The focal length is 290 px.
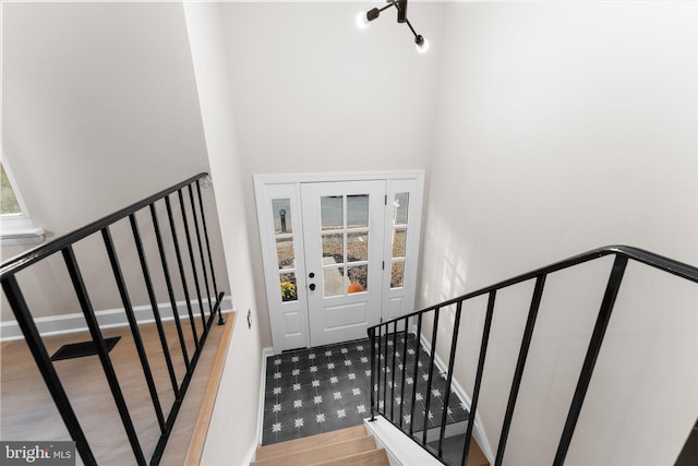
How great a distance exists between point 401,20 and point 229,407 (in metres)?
2.50

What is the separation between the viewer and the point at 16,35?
1283 millimetres

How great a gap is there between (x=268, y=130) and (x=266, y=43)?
696mm

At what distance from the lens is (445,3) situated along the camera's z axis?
2592 millimetres

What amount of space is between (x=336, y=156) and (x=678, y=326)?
2.52 meters

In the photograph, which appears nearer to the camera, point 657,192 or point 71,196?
point 657,192

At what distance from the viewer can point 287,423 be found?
2.69 m

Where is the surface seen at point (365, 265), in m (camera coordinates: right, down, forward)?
(0.20, 0.39, 3.38)

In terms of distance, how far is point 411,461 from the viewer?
177 cm

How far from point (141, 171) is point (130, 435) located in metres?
1.28

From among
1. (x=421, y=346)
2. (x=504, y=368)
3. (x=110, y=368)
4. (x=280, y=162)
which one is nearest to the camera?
(x=110, y=368)

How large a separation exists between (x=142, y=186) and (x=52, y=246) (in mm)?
1172

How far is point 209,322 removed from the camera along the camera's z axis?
1568mm

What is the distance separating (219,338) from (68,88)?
4.75ft

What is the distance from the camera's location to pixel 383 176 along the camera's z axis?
3.03 meters

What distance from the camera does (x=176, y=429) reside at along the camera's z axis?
1.10 meters

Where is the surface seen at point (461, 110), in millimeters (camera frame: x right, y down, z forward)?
(993, -1075, 2525)

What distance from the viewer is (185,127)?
1.53m

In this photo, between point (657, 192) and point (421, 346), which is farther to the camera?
point (421, 346)

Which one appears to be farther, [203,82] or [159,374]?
[203,82]

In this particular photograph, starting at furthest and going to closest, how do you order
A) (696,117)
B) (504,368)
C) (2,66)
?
(504,368), (2,66), (696,117)

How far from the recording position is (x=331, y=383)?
3084 mm

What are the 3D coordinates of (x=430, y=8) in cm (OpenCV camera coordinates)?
(74, -204, 260)
